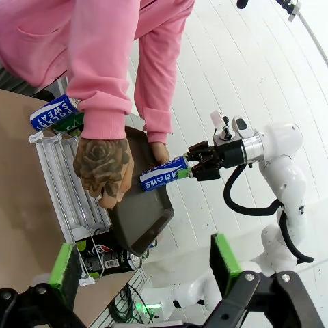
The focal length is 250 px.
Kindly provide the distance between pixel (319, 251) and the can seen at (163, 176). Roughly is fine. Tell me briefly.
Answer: ~2.0 m
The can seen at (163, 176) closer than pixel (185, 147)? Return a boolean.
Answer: true
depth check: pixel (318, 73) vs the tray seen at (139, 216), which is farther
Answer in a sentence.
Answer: It's pixel (318, 73).
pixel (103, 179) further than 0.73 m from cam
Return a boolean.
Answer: false
